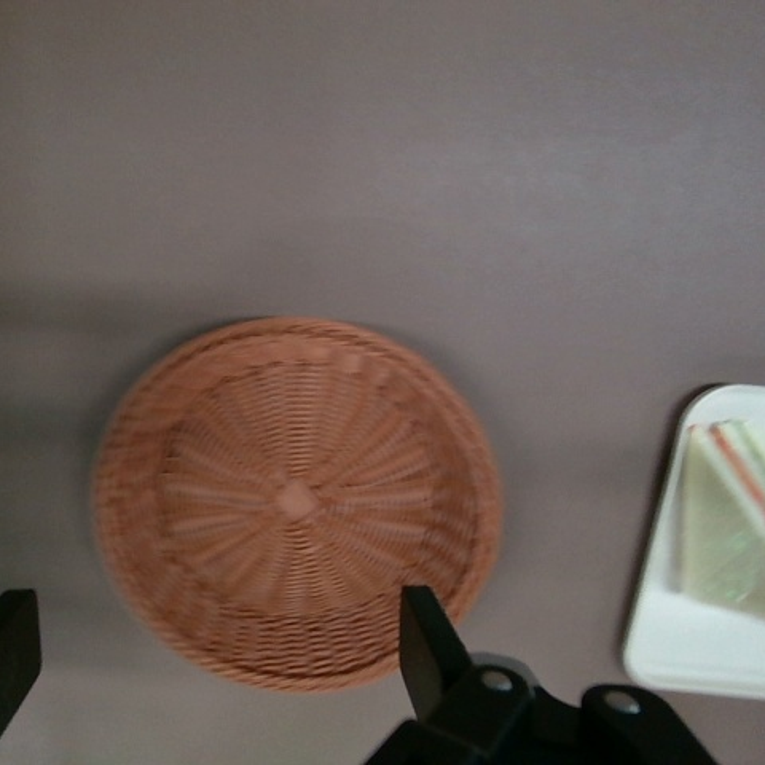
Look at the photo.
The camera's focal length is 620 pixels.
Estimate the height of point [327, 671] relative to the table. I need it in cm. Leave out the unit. 5
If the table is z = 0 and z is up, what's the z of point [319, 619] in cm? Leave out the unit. 2
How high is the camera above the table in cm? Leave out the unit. 46
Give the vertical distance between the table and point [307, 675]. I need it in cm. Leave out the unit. 5
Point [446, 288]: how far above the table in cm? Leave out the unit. 0
